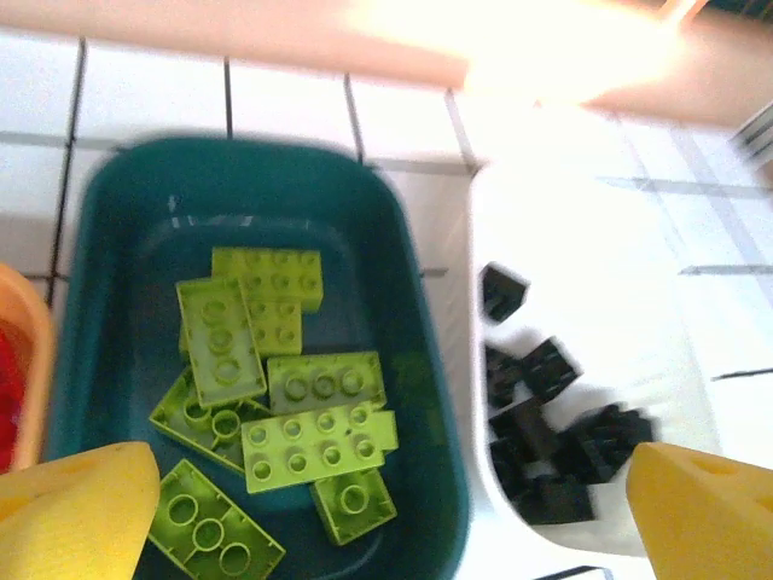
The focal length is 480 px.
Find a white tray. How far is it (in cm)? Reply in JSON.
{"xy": [567, 242], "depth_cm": 38.3}
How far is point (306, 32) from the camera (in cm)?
38.4
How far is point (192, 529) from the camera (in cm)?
20.8
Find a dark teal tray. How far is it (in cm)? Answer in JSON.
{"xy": [121, 206], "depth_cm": 24.8}
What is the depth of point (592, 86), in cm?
49.5
